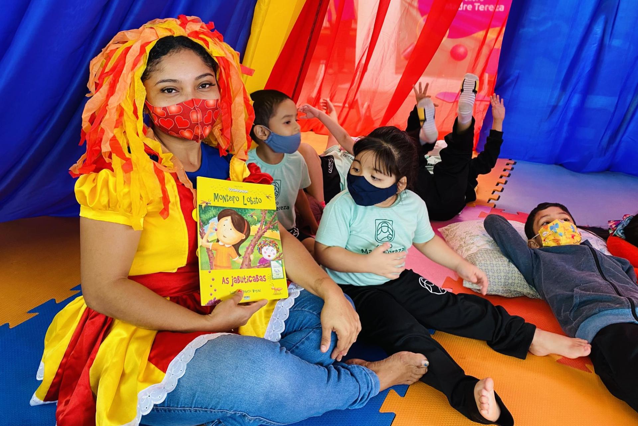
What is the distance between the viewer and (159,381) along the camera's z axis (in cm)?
103

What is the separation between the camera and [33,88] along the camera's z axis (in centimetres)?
135

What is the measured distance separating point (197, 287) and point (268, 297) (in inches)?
7.5

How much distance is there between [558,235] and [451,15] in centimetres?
146

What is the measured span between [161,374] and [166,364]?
0.02 metres

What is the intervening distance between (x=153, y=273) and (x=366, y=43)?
258 cm

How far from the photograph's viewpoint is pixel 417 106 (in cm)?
272

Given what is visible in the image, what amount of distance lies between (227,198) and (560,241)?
1.46 metres

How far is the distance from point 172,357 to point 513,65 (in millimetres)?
3163

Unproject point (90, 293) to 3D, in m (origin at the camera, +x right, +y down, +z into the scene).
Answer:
(-0.51, 0.18, 1.08)

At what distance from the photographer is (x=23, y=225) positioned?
7.20 feet

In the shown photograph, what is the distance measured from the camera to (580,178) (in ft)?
10.8

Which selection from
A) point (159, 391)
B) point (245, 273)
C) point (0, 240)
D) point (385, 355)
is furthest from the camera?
point (0, 240)

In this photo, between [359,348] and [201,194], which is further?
[359,348]

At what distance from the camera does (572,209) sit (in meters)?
2.82

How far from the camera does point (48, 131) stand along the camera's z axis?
1498 millimetres

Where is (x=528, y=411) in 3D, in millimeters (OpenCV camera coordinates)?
(603, 570, 1384)

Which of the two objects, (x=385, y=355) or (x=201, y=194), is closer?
(x=201, y=194)

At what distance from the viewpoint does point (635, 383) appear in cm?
135

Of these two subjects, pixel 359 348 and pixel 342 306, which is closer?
pixel 342 306

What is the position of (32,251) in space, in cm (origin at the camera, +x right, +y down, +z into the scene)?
(-118, 16, 199)

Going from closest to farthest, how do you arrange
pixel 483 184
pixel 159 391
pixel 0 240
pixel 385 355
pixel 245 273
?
pixel 159 391 → pixel 245 273 → pixel 385 355 → pixel 0 240 → pixel 483 184

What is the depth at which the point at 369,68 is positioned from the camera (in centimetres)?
348
